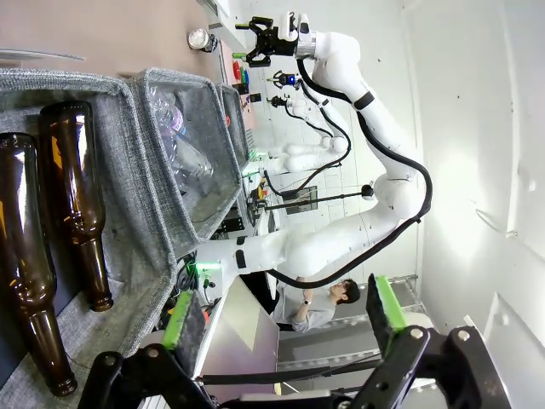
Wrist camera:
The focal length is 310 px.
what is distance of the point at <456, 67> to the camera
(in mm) 2293 millimeters
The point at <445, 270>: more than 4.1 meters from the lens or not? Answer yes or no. No
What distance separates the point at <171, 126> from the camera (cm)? 54.8 centimeters
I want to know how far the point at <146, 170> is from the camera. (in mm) 294 millimeters
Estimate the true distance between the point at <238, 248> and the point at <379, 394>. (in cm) 84.7 centimeters
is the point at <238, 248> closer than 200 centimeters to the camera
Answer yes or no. Yes
